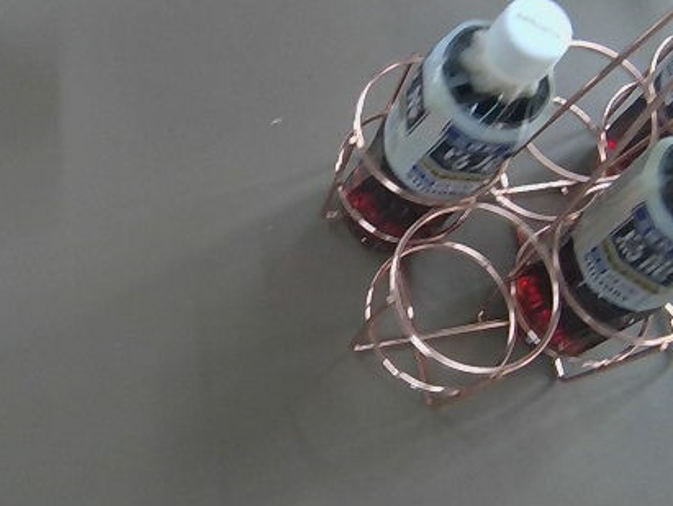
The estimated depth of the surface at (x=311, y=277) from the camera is 488 mm.
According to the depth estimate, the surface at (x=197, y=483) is 434 mm from the camera.
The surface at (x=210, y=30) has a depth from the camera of 537 mm.
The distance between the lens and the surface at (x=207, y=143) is 507 mm.
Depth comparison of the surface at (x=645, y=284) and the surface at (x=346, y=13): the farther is the surface at (x=346, y=13).
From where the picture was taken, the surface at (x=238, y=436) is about 447 mm away.
